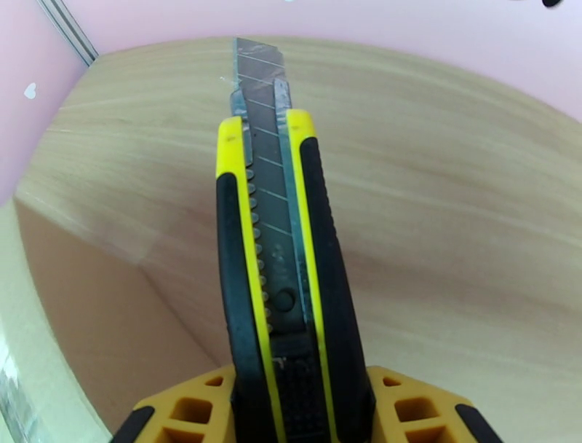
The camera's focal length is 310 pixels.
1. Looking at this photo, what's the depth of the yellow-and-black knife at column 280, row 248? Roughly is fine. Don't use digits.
eight centimetres
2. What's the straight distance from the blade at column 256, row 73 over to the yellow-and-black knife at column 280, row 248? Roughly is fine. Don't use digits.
six centimetres
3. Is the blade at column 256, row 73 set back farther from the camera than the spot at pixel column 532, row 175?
no
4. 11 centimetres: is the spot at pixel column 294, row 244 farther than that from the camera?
no
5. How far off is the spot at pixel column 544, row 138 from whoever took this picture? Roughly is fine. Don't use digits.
twenty-six centimetres
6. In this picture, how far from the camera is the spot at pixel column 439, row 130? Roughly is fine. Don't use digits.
twenty-eight centimetres
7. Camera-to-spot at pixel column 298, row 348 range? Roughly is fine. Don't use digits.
seven centimetres
